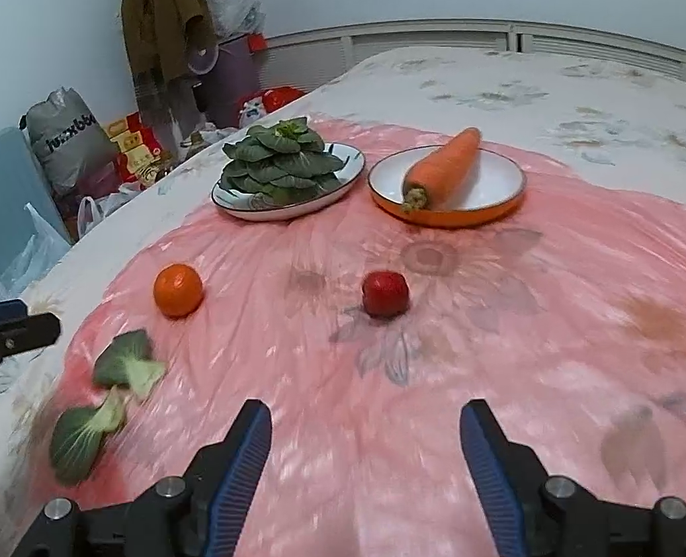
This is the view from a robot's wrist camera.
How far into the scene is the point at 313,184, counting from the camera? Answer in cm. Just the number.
43.2

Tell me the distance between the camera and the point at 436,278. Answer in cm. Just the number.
31.9

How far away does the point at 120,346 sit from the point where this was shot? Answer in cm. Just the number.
30.1

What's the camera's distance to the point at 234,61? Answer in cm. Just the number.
184.9

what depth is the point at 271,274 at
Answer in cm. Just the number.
35.3

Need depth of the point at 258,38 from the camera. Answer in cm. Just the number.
191.2

